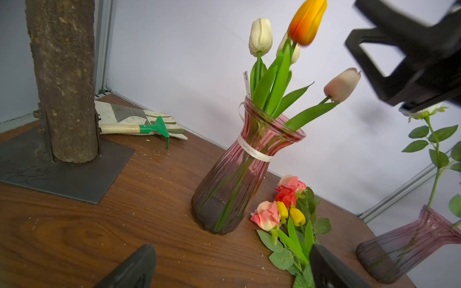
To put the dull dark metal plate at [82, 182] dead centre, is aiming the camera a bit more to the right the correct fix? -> No
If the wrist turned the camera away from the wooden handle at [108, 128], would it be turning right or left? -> Right
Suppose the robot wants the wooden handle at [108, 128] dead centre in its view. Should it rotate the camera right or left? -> Left
